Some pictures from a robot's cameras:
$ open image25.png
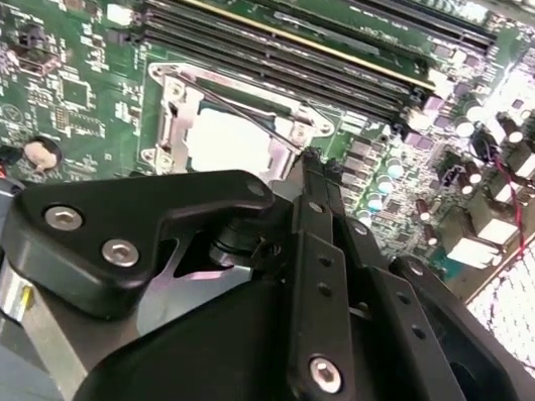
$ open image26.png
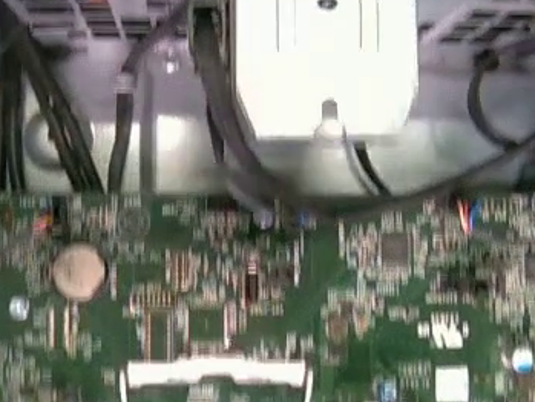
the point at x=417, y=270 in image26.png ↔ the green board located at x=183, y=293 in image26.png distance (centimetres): 9.3
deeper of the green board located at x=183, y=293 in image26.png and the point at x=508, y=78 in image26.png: point at x=508, y=78 in image26.png
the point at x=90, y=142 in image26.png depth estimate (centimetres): 24.9
